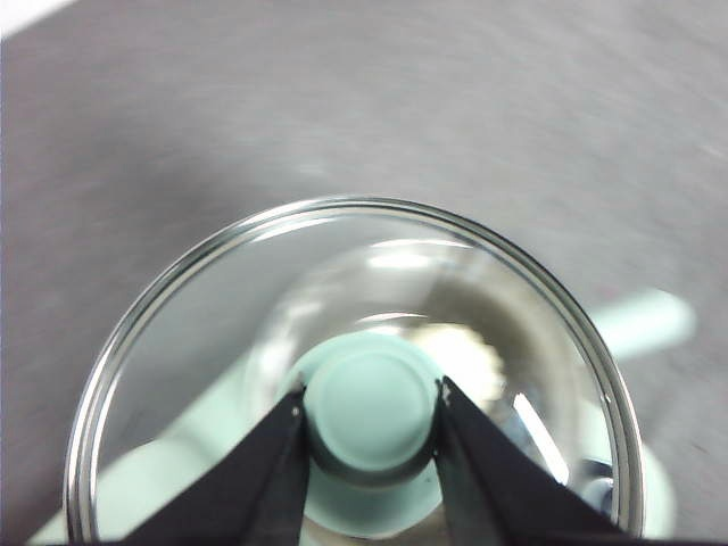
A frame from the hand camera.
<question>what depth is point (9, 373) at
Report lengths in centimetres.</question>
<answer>35.4</answer>
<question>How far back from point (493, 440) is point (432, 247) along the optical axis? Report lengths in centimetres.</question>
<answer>9.0</answer>
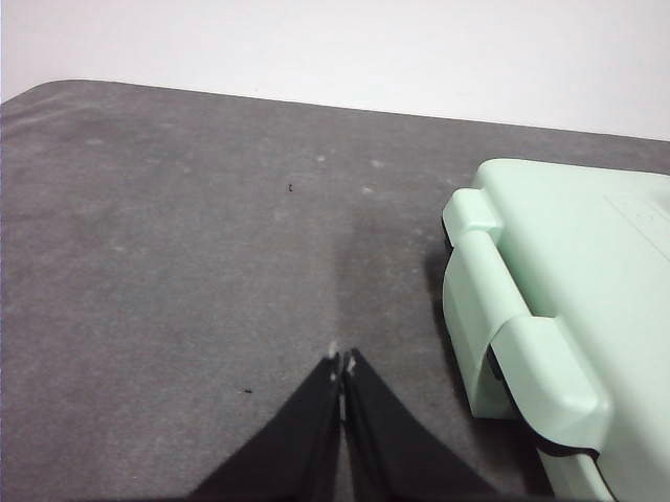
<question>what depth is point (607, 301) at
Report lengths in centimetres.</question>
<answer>20.5</answer>
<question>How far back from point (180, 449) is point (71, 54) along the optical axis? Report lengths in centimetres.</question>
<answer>41.8</answer>
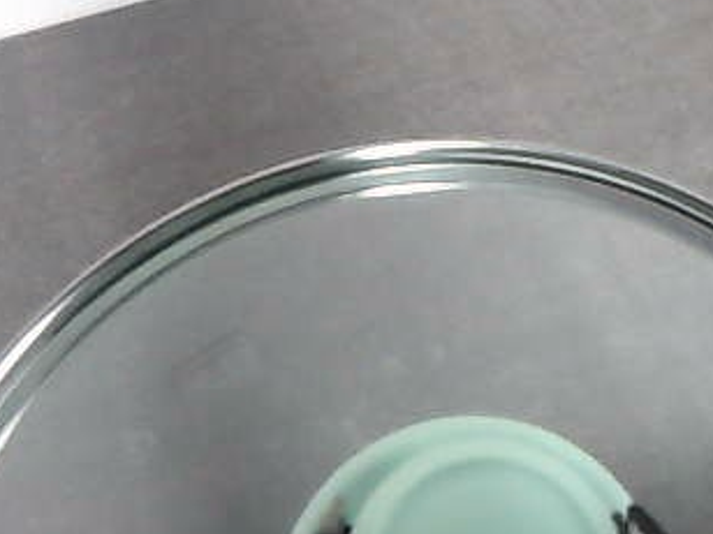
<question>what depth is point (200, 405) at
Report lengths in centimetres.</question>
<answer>39.8</answer>
